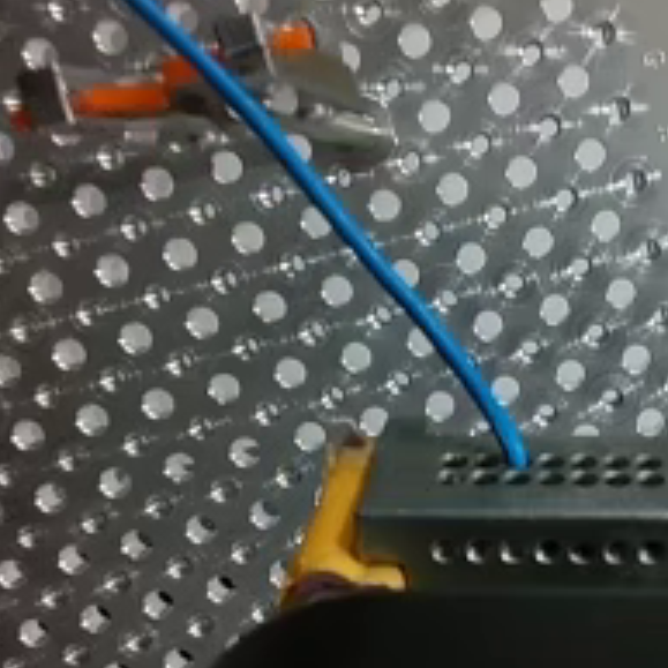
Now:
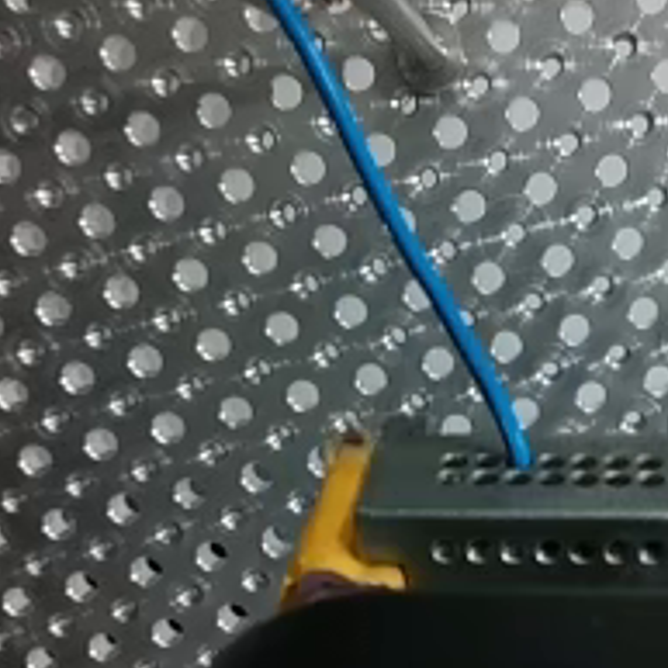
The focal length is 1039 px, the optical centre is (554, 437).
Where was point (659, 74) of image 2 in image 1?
[582, 153]
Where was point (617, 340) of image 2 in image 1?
[546, 400]
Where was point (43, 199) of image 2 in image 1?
out of view
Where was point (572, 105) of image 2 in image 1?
[500, 181]
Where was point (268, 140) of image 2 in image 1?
[209, 211]
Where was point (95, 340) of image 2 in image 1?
[42, 400]
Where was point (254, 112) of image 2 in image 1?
[195, 186]
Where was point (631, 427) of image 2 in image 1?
hidden
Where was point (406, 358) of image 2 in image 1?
[341, 418]
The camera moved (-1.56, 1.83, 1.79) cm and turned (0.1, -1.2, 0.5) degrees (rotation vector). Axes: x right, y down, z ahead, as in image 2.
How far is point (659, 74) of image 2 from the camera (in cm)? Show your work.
Same point in image 1: (582, 153)
Lens distortion: small
Without the rotation = (582, 153) rotated by (-0.1, 1.2, -0.5) degrees = (601, 154)
Disparity in y = 154 - 74 = 80 px
Pixels from centre = 154 - 437 = -283 px
Depth = (focal length * move down - pixels from centre * move ahead) / disparity = (1039 * 1.83 - (-283) * 1.79) / 80 = (1901.37 - (-506.57)) / 80 = 2407.94 / 80 = 30.1 cm
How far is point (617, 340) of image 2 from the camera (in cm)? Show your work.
Same point in image 1: (546, 400)
Lens distortion: small
Without the rotation = (546, 400) rotated by (-0.1, 1.2, -0.5) degrees = (567, 402)
Disparity in y = 402 - 340 = 62 px
Pixels from centre = 402 - 437 = -35 px
Depth = (focal length * move down - pixels from centre * move ahead) / disparity = (1039 * 1.83 - (-35) * 1.79) / 62 = (1901.37 - (-62.65)) / 62 = 1964.02 / 62 = 31.7 cm
